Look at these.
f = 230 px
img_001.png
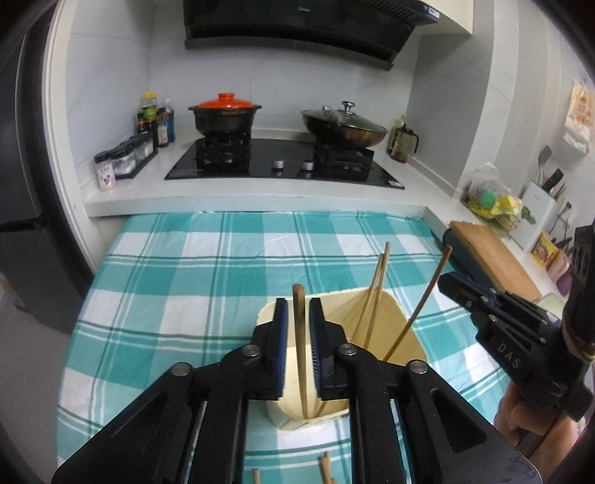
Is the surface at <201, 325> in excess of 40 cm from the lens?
no
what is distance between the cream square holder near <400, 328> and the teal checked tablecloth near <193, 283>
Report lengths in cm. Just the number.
33.5
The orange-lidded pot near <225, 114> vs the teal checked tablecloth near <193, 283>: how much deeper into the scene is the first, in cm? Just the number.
21.1
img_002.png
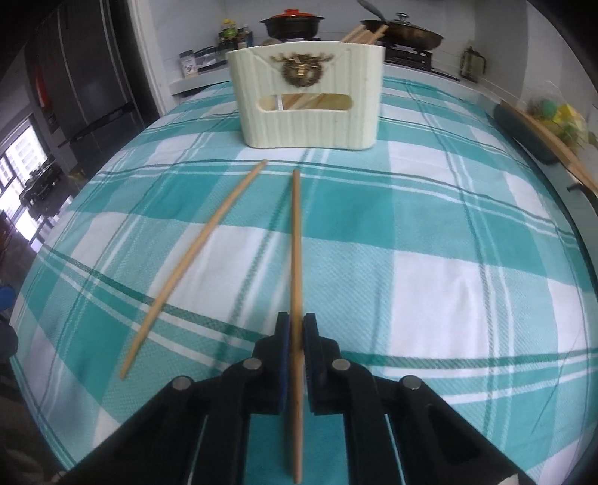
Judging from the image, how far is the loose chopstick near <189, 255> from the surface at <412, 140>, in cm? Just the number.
29.1
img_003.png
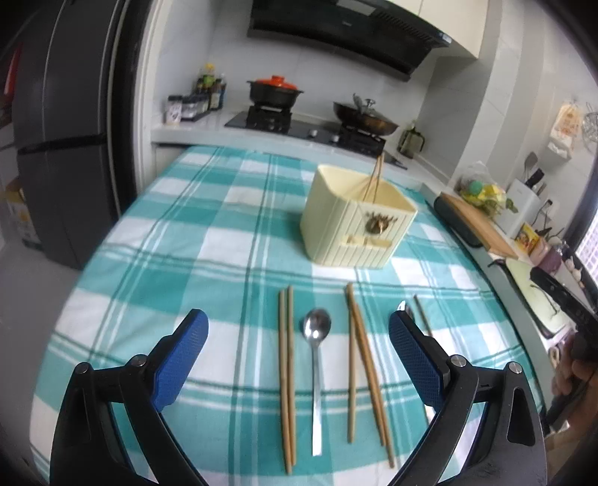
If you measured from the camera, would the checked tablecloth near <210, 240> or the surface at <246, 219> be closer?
checked tablecloth near <210, 240>
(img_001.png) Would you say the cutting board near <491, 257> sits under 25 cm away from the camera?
no
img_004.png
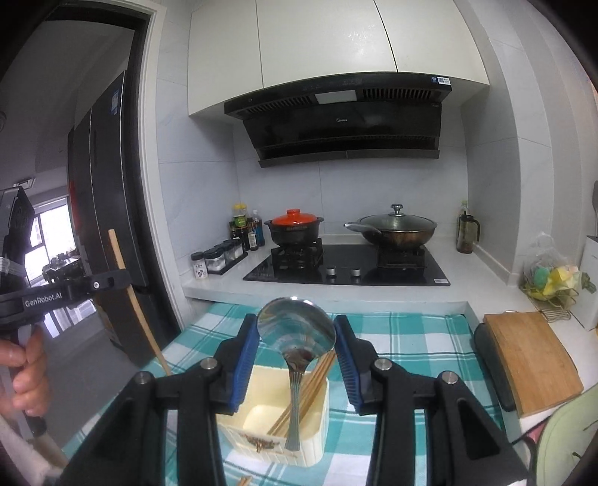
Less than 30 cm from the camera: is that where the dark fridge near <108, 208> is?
no
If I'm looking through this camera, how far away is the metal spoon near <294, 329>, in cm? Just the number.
11.6
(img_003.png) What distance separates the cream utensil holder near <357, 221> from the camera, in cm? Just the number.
31.9
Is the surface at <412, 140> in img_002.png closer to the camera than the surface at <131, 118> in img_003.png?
yes
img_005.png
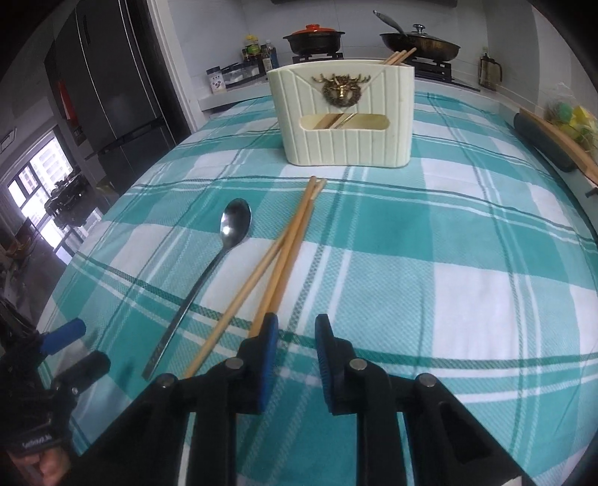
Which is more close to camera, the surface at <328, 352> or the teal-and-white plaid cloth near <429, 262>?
surface at <328, 352>
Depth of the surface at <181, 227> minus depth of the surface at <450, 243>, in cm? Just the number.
7.3
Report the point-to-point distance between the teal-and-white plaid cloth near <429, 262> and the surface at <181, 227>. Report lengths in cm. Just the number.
24.6
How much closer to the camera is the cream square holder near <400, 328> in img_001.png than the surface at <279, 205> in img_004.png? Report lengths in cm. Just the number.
100.4
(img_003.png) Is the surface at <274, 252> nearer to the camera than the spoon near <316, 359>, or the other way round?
spoon near <316, 359>
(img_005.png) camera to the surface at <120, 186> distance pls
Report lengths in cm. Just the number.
113.9
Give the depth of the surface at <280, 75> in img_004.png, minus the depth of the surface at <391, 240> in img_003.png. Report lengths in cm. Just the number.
28.7
